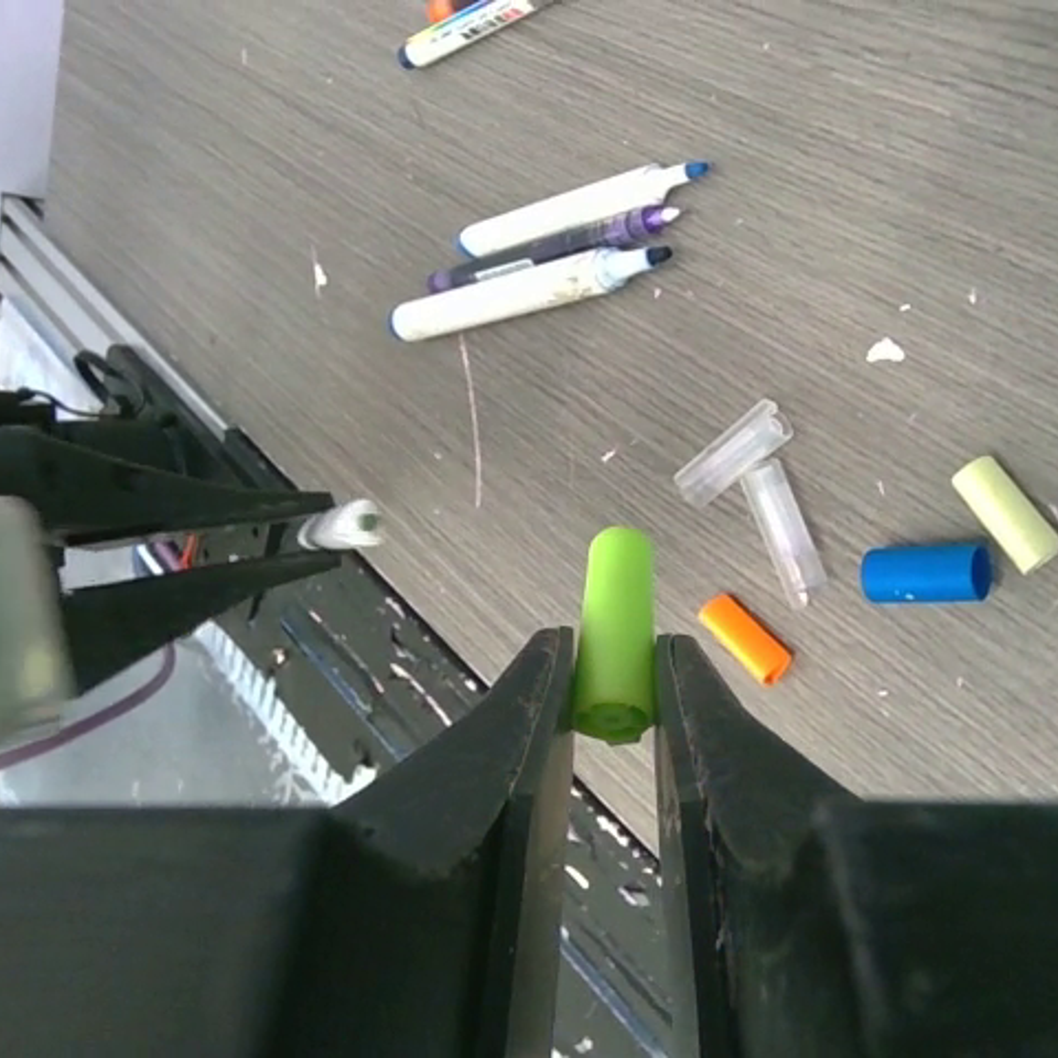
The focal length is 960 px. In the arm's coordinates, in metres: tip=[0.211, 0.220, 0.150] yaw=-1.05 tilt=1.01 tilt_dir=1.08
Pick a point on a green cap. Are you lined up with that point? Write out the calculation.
Green cap: at (613, 629)
Going straight down, the gripper lands at: (931, 581)
Error right in the picture ≈ 0.004 m
Error up in the picture ≈ 0.006 m, after correcting for the viewing angle (in raw pixels, the point is below the landing spot)
Picture right, in the arm's axes = (cos(yaw), sin(yaw)) = (cos(-1.05), sin(-1.05)) = (0.498, -0.867)
Picture up, in the arm's axes = (-sin(yaw), cos(yaw)) = (0.867, 0.498)
Move = error right · picture right + error up · picture up = 0.004 · (0.498, -0.867) + 0.006 · (0.867, 0.498) = (0.007, 0.000) m
New position = tip + move = (0.211, 0.220) + (0.007, 0.000) = (0.218, 0.220) m
Distance to move = √(0.007² + 0.000²) = 0.007 m
Lined up (within 0.02 m)? 0.007 < 0.02, so yes
